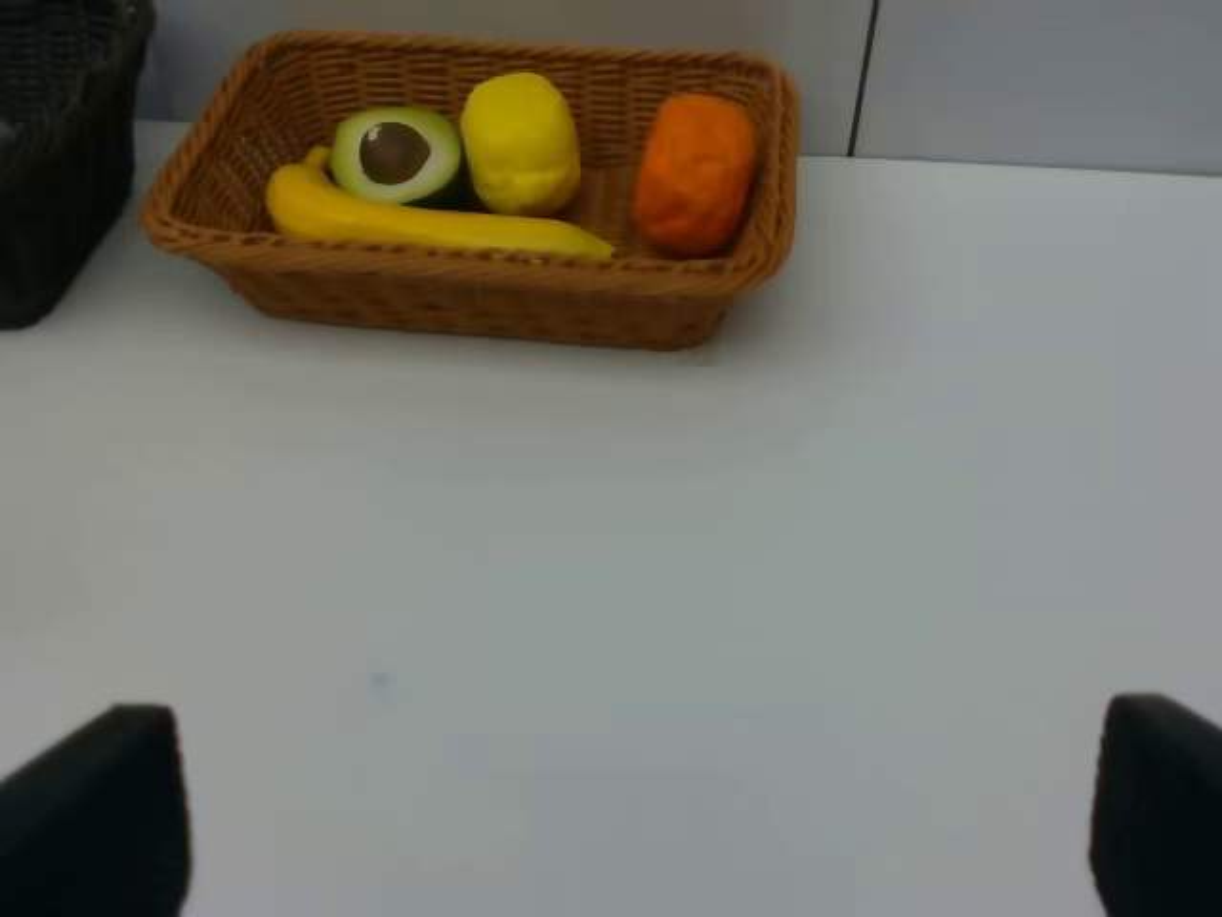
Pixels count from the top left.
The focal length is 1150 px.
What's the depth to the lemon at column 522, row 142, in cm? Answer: roughly 55.6 centimetres
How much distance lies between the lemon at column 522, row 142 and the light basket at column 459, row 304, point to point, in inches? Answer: roughly 3.4 inches
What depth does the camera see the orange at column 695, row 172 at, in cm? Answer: roughly 53.4 centimetres
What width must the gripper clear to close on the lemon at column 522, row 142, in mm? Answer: roughly 57 millimetres
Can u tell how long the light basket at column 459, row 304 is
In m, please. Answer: roughly 0.294 metres
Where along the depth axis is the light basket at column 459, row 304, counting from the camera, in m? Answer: roughly 0.538 metres
